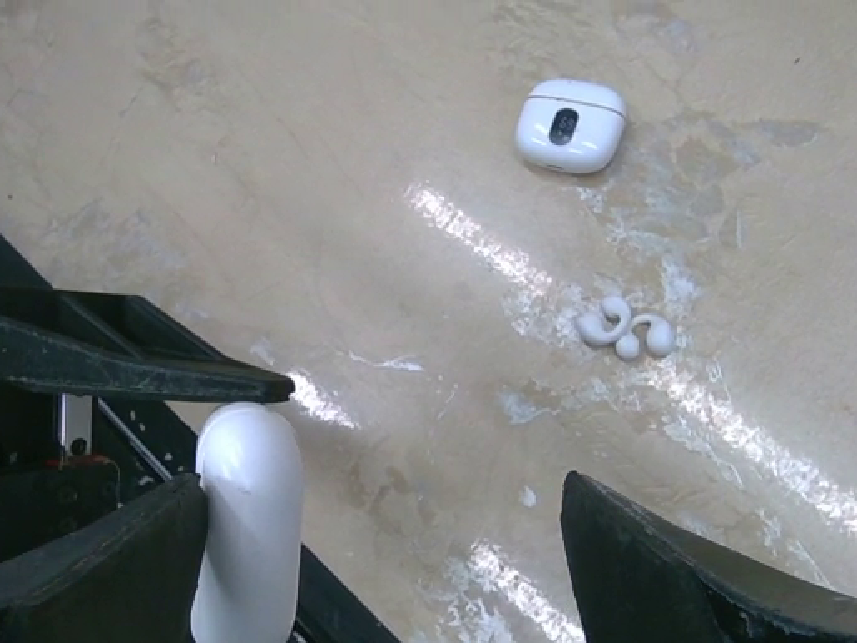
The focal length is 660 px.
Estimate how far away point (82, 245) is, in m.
0.46
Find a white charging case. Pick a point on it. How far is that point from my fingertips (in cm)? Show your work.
Where the fingertips would meet: pixel (384, 489), depth: about 14.9 cm
White charging case: pixel (571, 124), depth: about 33.0 cm
Forward = object depth - fingertip depth = 33.0 - 14.9 = 18.1 cm
Right of the fingertips: about 9.3 cm
Down from the fingertips: about -16.3 cm
Straight-line distance = sqrt(forward^2 + right^2 + down^2) = sqrt(18.1^2 + 9.3^2 + (-16.3)^2) = 26.1 cm
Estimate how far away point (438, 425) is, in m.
0.36
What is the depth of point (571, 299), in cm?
34.6
